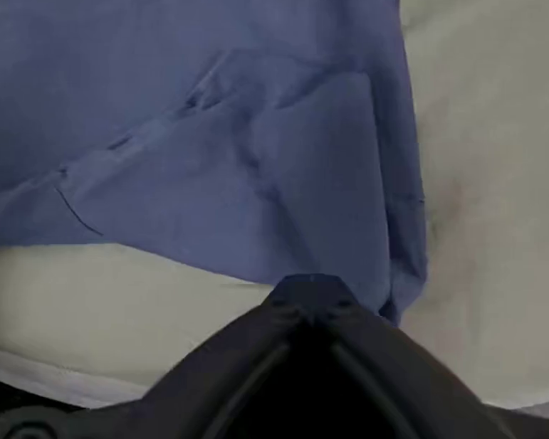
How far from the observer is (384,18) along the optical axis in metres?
0.229

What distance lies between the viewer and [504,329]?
190 millimetres

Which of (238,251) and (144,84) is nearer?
(238,251)

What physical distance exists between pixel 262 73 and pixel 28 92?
190 mm

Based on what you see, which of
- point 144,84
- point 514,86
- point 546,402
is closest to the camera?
point 546,402

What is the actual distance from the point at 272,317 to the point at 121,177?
18.0cm

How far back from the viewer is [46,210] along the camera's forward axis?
0.242 m

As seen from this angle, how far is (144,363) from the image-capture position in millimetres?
216

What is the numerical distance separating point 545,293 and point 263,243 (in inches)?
6.11

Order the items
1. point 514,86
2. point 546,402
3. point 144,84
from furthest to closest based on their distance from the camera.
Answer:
point 144,84 → point 514,86 → point 546,402

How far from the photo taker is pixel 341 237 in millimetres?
200

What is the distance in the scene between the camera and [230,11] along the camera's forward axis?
0.864 feet

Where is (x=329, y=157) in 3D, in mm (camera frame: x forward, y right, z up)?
(205, 28, 31)

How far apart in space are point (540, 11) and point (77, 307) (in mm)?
375

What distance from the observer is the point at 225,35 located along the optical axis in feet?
0.846

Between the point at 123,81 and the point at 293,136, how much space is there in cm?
13.6

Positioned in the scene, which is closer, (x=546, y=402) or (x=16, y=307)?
(x=546, y=402)

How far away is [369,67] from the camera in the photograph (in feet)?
0.729

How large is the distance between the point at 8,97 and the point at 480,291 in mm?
353

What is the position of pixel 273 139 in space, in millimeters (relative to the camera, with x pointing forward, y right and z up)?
(217, -1, 43)

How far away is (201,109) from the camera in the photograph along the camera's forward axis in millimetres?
239

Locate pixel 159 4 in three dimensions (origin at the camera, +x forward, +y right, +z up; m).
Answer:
(0.276, -0.094, 0.161)
